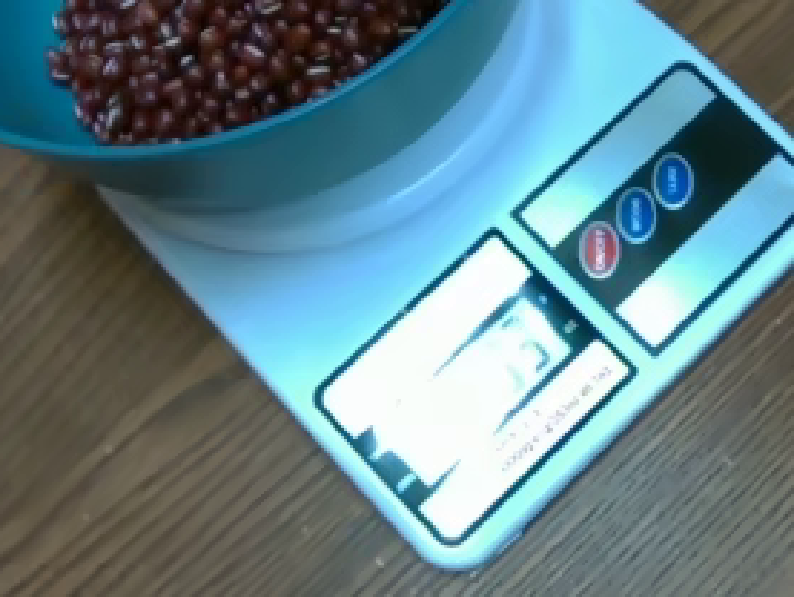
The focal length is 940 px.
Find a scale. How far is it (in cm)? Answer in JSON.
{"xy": [477, 299], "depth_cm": 25.1}
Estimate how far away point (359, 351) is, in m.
0.25
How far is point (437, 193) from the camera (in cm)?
25.0
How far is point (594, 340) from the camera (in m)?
0.25
